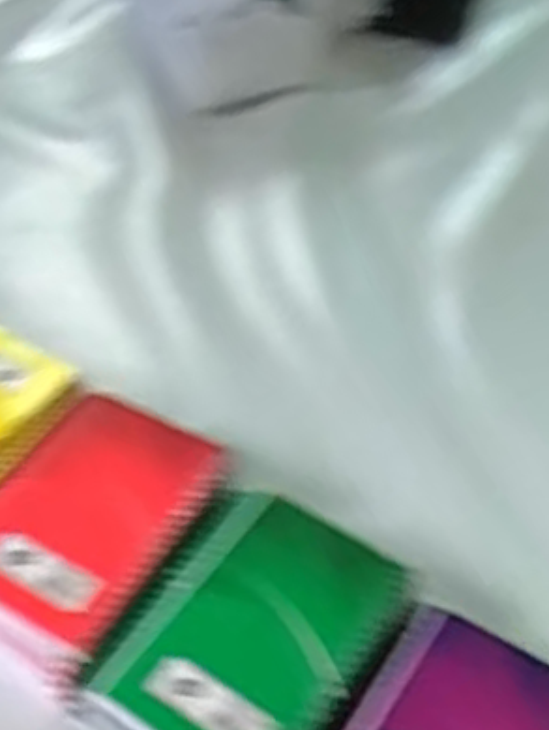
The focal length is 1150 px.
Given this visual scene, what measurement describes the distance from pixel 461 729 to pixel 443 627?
46 millimetres

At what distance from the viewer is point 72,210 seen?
2.544 feet

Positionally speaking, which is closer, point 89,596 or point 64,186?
point 89,596

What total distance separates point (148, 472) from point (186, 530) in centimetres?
3.3

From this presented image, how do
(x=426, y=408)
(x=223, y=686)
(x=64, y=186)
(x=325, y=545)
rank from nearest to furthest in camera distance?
(x=223, y=686)
(x=325, y=545)
(x=426, y=408)
(x=64, y=186)

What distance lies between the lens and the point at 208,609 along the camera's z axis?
0.512 metres

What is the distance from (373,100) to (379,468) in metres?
0.321

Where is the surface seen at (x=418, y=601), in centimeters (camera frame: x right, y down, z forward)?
(6.4, 10.6, 53.6)

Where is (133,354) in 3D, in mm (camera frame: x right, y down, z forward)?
(-90, -7, 730)

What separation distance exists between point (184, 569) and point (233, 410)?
20.1cm

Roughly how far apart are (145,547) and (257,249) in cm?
27.2

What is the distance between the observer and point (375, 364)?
72.8 centimetres

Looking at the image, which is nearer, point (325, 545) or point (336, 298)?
point (325, 545)

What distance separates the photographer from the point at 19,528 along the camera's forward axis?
0.537 metres

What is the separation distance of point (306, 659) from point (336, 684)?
1.6cm

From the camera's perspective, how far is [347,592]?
0.524 meters

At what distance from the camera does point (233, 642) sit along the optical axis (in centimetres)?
50.2

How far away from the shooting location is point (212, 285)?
742mm

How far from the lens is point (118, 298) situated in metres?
0.737

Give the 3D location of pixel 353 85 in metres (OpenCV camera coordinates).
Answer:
(0.060, -0.213, 0.872)

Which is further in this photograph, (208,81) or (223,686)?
(208,81)

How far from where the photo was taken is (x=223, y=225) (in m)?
0.756

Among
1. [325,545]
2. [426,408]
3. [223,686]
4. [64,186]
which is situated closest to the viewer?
[223,686]
